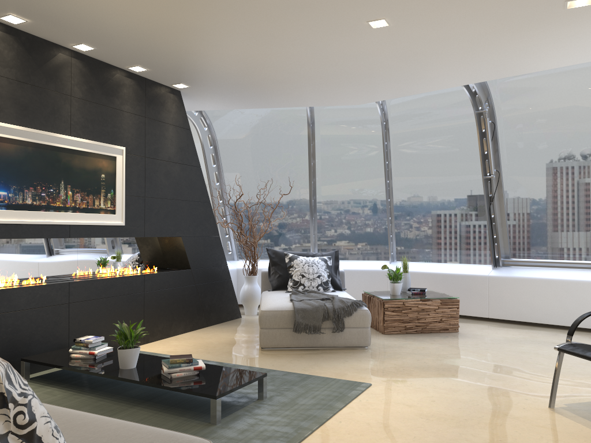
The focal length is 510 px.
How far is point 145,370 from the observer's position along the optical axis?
3775 mm

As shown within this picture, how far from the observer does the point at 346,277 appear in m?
8.00

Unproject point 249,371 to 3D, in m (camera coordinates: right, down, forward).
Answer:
(-0.34, 1.10, 3.74)

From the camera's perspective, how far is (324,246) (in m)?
8.52

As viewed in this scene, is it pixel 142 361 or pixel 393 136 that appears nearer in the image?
pixel 142 361

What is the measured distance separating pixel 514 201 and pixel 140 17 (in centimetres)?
531

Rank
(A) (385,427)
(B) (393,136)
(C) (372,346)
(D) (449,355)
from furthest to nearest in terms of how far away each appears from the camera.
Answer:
1. (B) (393,136)
2. (C) (372,346)
3. (D) (449,355)
4. (A) (385,427)

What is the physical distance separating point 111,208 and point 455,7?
3.61 meters

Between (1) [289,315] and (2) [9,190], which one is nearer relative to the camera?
(2) [9,190]

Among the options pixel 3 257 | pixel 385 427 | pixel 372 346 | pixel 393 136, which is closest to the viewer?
pixel 385 427

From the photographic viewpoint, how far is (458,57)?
4.95 meters

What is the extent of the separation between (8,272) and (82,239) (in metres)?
0.85

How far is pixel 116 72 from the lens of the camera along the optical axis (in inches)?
205

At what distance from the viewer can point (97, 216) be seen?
16.2ft

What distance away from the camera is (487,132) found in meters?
6.65

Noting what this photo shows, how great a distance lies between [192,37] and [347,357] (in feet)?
10.7

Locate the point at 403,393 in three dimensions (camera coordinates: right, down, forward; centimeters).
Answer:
(81, 129, 385)

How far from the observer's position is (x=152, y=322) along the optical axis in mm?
5644

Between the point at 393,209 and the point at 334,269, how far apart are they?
1.87 meters

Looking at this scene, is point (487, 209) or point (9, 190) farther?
point (487, 209)

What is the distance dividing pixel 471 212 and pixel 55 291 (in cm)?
552

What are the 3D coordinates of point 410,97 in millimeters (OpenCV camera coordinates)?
(1633, -1756, 7259)

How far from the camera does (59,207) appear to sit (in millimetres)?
4573
